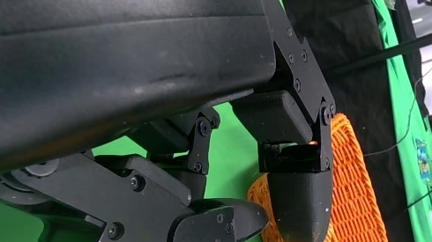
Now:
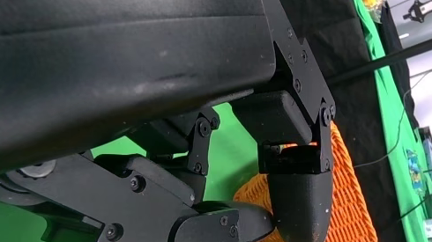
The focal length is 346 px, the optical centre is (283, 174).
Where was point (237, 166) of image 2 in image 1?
[251, 161]
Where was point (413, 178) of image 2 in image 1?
[422, 168]
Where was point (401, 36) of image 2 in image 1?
[414, 21]
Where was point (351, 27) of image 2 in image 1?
[364, 14]
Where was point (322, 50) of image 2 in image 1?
[334, 37]
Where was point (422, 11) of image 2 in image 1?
out of view
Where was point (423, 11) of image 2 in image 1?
out of view
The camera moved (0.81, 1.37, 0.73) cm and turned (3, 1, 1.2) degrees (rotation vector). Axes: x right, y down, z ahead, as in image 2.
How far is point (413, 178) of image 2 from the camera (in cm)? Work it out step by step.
In image 1: (422, 168)
Lens distortion: small
Without the rotation = (422, 168) rotated by (-3, -1, -1.2) degrees = (415, 183)
Shift in y = 183 - 178 = 5 px, too small to triangulate
Estimated depth ~ 98.9 cm
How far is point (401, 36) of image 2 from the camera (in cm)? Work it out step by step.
In image 1: (414, 21)
Lens distortion: small
Without the rotation = (414, 21) rotated by (-3, -1, -1.2) degrees = (401, 41)
Shift in y = 41 - 36 = 5 px, too small to triangulate
Estimated depth ~ 168.6 cm
